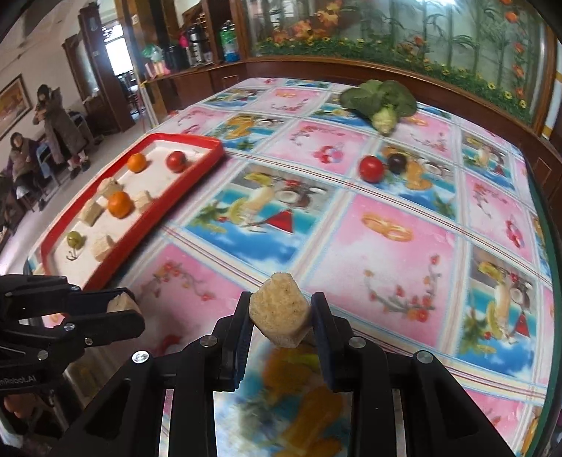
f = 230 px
which one is more distant the point at (98, 322) or the point at (130, 293) My answer is the point at (130, 293).
Can you tell me which is farther away, the point at (190, 287) or the point at (144, 355)? That would be the point at (190, 287).
What's the distance to the point at (431, 279) from the camera position? Round it. 17 cm, roughly.
Identify whichever of the point at (383, 234) and the point at (180, 338) lies farther from the camera. My answer is the point at (383, 234).
Next, the distance between the point at (383, 234) and the point at (431, 279). Round it. Roughly 6 cm.
From the point at (144, 355), how far is the point at (98, 322)? Round it. I get 6 cm.
